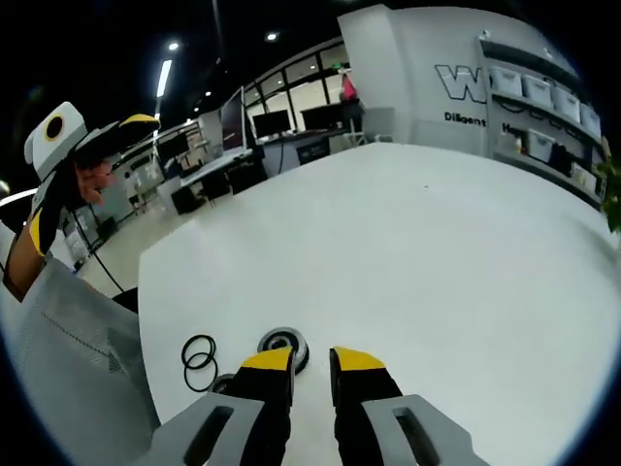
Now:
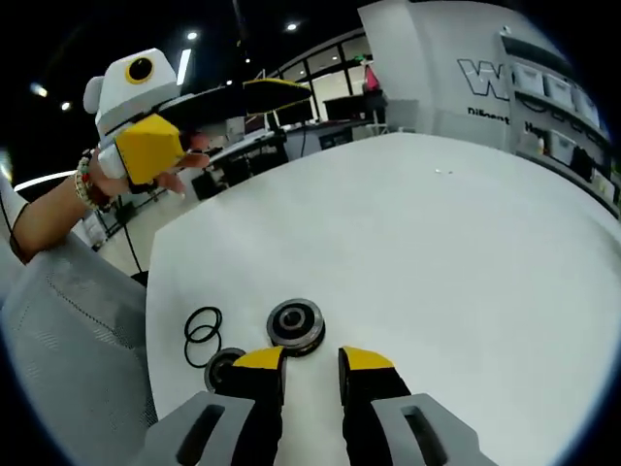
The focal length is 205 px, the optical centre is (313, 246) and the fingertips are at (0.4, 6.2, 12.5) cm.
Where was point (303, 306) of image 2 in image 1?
[288, 334]
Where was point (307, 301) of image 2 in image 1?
[291, 329]
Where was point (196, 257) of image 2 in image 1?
[184, 283]
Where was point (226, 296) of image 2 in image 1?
[216, 322]
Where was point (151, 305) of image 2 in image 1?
[145, 331]
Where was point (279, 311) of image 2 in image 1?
[267, 339]
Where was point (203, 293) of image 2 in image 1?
[194, 319]
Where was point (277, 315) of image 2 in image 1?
[265, 343]
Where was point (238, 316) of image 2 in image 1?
[230, 344]
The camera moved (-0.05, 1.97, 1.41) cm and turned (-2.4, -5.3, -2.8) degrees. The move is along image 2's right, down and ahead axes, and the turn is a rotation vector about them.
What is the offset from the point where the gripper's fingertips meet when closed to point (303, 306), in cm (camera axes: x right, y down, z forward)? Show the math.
Match in image 1: (288, 334)
Lens distortion: too large to triangulate
Depth by eye ≈ 14.8 cm
Right of the camera = (x - centre x) * depth / focal length = (303 - 313) * 14.8 / 205 = -0.7 cm
Down from the camera = (y - centre y) * depth / focal length = (306 - 246) * 14.8 / 205 = 4.3 cm
Offset = (right, down, depth) - fingertips = (-0.7, 4.3, 14.8) - (0.4, 6.2, 12.5) = (-1.1, -1.9, 2.3) cm
Between the fingers? no
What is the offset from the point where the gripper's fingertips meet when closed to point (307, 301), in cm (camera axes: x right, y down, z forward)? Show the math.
Match in image 1: (291, 329)
Lens distortion: too large to triangulate
Depth by eye ≈ 15.2 cm
Right of the camera = (x - centre x) * depth / focal length = (307 - 313) * 15.2 / 205 = -0.4 cm
Down from the camera = (y - centre y) * depth / focal length = (301 - 246) * 15.2 / 205 = 4.1 cm
Offset = (right, down, depth) - fingertips = (-0.4, 4.1, 15.2) - (0.4, 6.2, 12.5) = (-0.8, -2.1, 2.7) cm
Between the fingers? no
